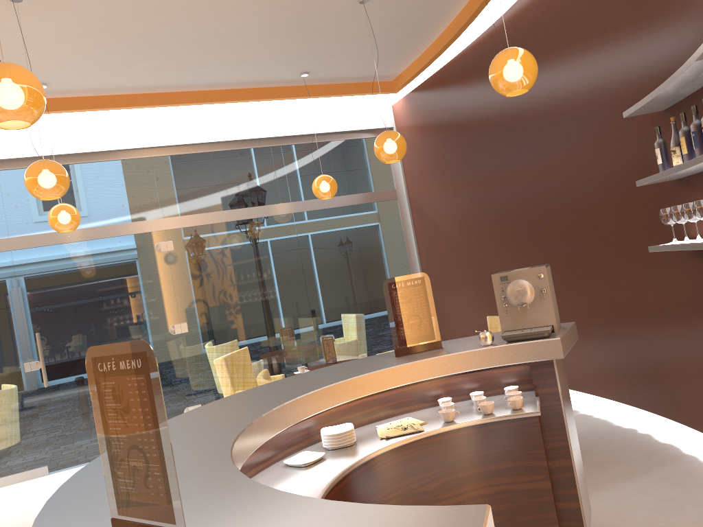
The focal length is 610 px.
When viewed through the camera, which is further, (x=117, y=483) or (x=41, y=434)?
(x=41, y=434)

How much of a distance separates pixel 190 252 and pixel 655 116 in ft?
17.4

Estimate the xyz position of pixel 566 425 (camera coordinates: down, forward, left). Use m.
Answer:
(0.78, 2.94, -1.04)

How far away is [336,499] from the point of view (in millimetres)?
2315

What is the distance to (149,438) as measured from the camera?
3.96ft

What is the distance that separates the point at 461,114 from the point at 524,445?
16.2 feet

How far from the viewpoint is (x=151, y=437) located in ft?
3.95

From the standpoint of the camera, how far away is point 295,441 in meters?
2.76

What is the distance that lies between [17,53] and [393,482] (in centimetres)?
499

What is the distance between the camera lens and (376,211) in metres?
8.40

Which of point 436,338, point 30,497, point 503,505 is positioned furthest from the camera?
point 30,497

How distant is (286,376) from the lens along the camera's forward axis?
7739 millimetres

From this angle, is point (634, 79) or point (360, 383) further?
point (634, 79)

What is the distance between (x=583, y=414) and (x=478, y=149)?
3.02m

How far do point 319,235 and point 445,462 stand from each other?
18.2 ft

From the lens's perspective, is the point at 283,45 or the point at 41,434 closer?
the point at 283,45

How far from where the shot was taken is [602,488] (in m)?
3.75

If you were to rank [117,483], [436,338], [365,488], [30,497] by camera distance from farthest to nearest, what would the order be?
[30,497] > [436,338] > [365,488] > [117,483]

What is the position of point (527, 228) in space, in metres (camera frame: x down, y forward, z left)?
(-0.36, 6.13, -1.77)

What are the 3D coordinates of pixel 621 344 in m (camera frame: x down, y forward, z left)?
(0.67, 4.98, -2.21)

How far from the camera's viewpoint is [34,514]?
530 cm

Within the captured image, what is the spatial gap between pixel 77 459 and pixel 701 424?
242 inches

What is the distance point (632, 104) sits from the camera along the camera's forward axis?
4.24 metres
